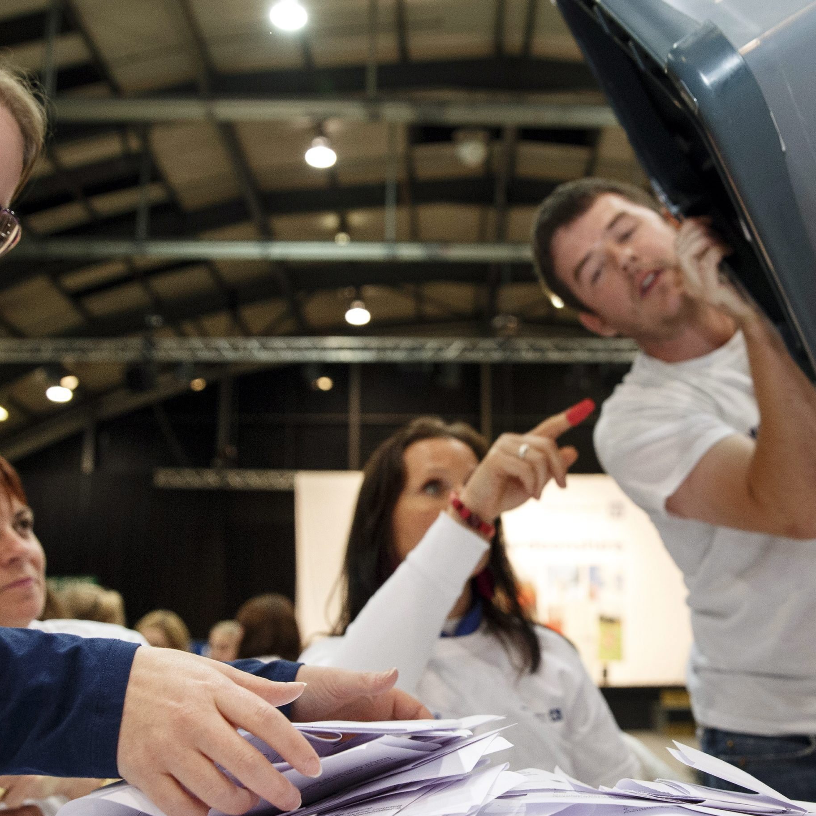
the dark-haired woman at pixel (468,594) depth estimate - 222 cm.
